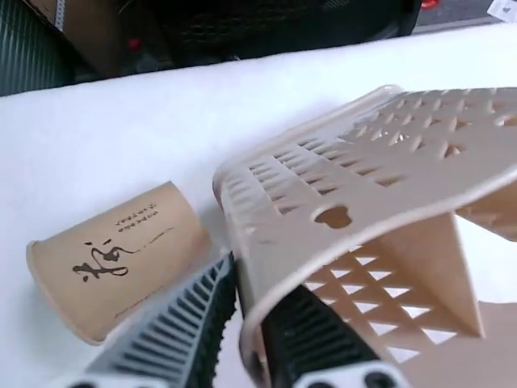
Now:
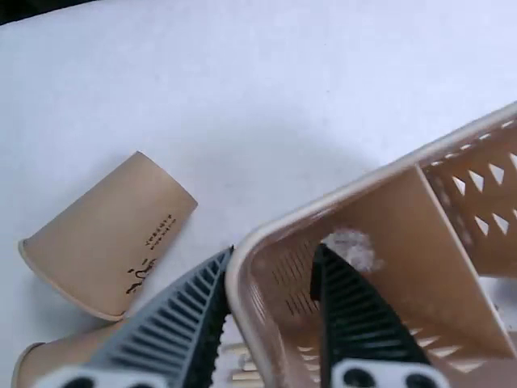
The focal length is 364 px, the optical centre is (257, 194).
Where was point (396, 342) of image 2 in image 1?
on the gripper
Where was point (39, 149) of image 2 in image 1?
[76, 183]
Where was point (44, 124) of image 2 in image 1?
[84, 158]
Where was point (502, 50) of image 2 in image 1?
out of view
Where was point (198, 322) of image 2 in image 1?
on the gripper
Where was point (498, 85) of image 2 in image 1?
out of view
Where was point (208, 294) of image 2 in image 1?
on the gripper
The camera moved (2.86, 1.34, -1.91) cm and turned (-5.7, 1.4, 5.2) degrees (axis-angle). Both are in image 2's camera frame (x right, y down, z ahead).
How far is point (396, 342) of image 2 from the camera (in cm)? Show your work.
In image 1: it moves with the camera, so can't triangulate
Estimated depth ≈ 8.5 cm
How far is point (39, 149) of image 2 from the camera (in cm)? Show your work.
In image 1: (76, 183)
Lens distortion: small
Corrected for the turn = (76, 183) rotated by (5.7, -1.4, -5.2) degrees = (62, 163)
Parallax in x = 62 − 39 = 23 px
Pixels from centre = 62 − 257 = -195 px
Depth = (focal length × move right − pixels from centre × move ahead) / parallax = (364 × 2.86 − (-195) × (-1.91)) / 23 = (1041.04 − 372.45) / 23 = 668.59 / 23 = 29.1 cm
